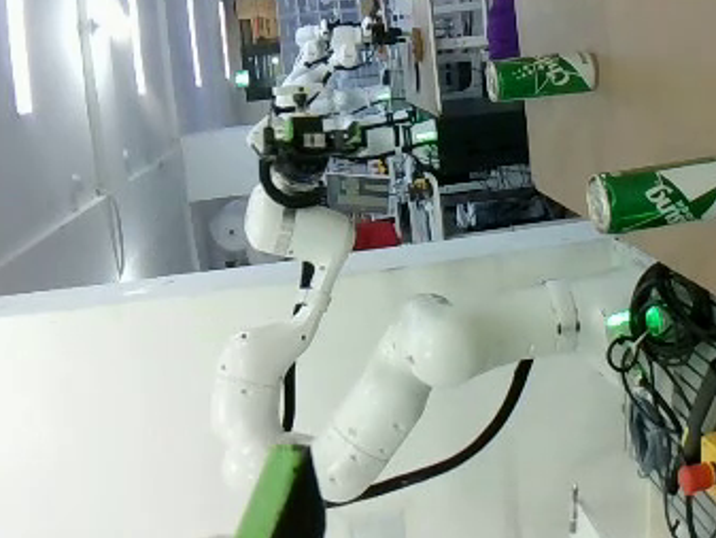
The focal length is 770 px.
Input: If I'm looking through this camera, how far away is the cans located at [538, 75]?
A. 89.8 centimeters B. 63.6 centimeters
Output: A.
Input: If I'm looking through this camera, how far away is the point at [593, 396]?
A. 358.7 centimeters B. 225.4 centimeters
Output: B.
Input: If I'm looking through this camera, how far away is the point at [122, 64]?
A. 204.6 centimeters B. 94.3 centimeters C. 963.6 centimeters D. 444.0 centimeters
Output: D.
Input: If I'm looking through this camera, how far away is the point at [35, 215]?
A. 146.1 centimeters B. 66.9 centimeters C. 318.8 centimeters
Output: C.
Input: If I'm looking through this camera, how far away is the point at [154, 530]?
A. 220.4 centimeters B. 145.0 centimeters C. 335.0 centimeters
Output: A.
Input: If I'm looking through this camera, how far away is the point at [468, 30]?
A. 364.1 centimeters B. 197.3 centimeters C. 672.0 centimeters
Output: A.
